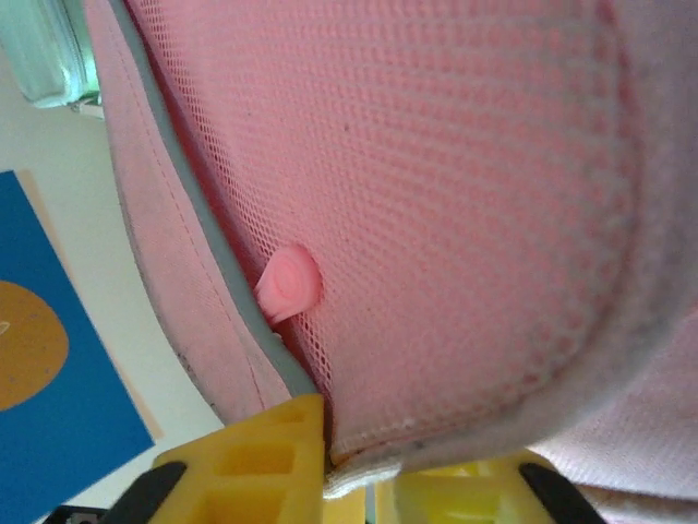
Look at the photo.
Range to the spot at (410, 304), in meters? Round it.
0.06 m
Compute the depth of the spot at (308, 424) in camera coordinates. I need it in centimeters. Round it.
8 cm
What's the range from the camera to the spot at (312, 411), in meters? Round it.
0.08 m
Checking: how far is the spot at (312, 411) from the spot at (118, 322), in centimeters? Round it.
59 cm
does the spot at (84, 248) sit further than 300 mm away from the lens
yes
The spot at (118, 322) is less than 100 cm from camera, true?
yes
